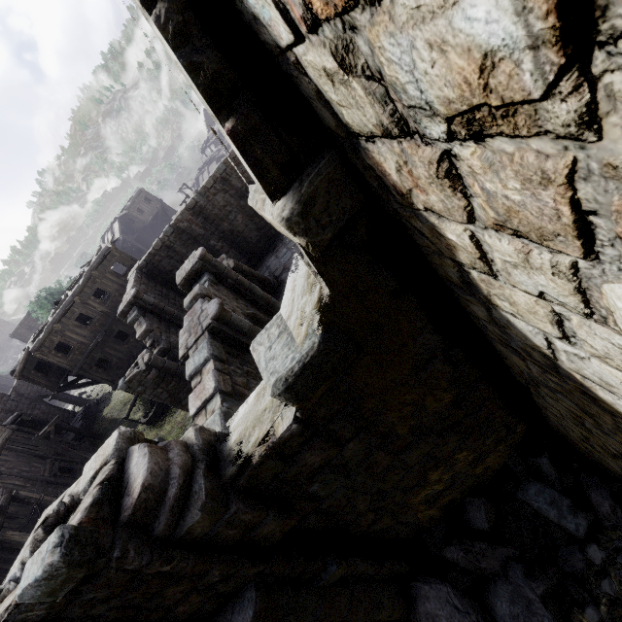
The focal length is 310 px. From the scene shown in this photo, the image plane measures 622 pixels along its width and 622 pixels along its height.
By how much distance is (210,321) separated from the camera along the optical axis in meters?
7.70

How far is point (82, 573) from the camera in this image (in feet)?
7.49

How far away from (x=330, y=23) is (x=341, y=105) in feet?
1.28

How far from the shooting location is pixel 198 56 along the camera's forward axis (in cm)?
146

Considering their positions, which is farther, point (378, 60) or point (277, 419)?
point (277, 419)

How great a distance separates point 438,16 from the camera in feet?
2.32

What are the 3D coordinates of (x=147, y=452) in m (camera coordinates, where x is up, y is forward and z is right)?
(-1.35, 2.97, -1.56)

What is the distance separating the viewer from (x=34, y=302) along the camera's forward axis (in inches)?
1453

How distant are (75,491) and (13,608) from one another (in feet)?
3.73

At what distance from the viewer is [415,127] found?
1.12 metres

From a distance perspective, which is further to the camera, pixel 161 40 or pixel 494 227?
pixel 161 40

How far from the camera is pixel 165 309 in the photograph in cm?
1769

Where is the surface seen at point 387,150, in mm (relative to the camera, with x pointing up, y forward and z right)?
(726, 1403, 344)

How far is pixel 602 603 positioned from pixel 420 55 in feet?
22.8

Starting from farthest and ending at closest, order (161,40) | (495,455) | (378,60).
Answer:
(495,455)
(161,40)
(378,60)

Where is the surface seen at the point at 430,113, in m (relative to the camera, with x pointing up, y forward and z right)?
(0.63, 1.00, 0.38)

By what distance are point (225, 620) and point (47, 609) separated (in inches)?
70.4

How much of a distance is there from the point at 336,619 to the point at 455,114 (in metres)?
5.64

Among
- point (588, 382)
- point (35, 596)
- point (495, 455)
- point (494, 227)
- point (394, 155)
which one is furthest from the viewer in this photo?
point (495, 455)

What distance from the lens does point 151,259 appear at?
67.0 ft

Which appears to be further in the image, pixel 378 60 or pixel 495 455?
pixel 495 455

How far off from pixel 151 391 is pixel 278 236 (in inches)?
544

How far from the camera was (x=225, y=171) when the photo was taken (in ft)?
64.3
